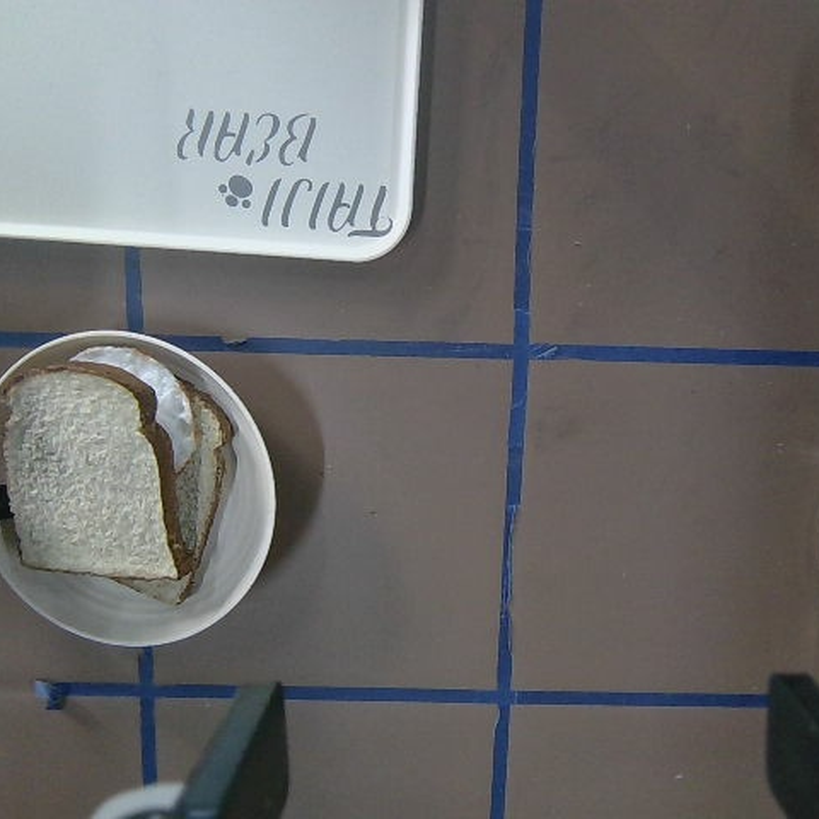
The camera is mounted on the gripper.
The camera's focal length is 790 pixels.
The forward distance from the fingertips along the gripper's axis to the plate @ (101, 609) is 34.1 cm.
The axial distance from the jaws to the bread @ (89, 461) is 30.9 cm.
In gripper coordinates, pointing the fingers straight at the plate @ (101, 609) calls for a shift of 24.6 cm left and 11.0 cm down.
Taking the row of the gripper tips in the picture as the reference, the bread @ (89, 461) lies above it.
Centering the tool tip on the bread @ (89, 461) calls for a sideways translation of 23.3 cm left.
